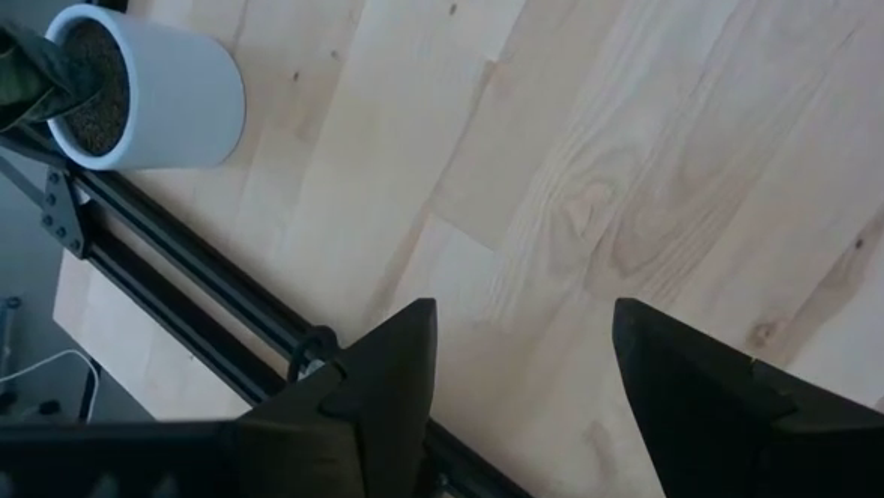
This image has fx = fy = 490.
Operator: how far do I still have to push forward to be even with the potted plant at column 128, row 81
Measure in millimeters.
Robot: I'd say 193mm.
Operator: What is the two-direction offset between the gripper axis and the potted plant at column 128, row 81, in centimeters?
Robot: To center the potted plant at column 128, row 81 on the tool axis, the gripper moves 21.6cm left and 4.6cm up.
